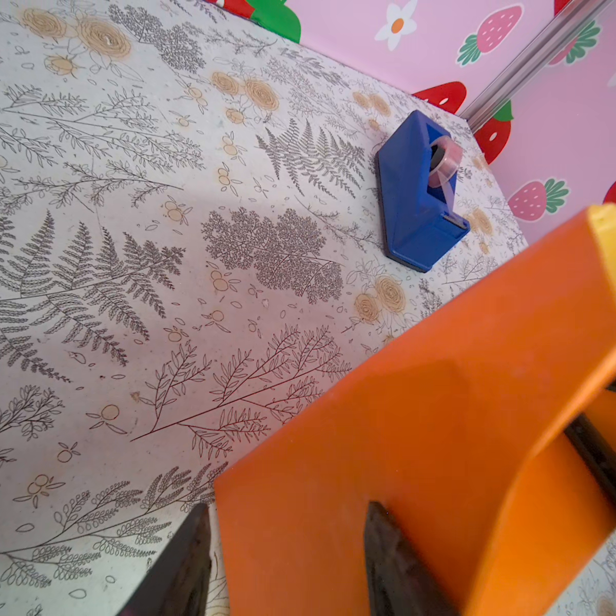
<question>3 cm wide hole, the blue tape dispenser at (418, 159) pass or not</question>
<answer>no</answer>
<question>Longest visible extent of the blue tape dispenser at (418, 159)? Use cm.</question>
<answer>roughly 16.5 cm</answer>
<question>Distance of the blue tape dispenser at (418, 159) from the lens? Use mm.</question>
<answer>roughly 358 mm</answer>
